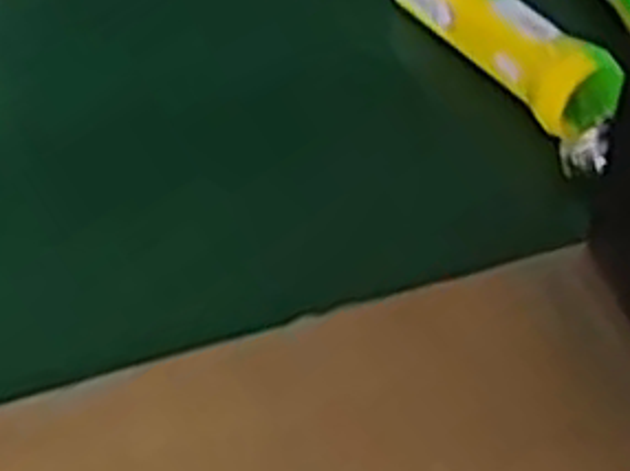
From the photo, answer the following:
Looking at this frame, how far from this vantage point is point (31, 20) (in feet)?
3.139

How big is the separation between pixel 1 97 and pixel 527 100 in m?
0.437

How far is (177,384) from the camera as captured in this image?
0.553 m

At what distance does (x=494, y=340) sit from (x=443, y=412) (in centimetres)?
4.5

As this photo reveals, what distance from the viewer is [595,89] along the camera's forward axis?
2.203ft

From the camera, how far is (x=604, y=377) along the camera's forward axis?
56.6 cm

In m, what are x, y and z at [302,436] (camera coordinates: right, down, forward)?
(-0.004, 0.081, 0.537)

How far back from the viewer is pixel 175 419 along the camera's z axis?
21.32 inches

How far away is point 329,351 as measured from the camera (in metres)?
0.559

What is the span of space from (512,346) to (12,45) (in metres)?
0.530

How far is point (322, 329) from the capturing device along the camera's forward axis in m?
0.567

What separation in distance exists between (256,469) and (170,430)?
0.039 metres

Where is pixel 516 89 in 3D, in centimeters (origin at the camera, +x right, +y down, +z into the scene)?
(11.0, -8.0, 70.3)

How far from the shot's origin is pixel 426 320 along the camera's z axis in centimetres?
57.6

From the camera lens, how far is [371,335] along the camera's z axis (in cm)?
56.8

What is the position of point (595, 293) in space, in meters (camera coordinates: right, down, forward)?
(0.129, 0.027, 0.593)
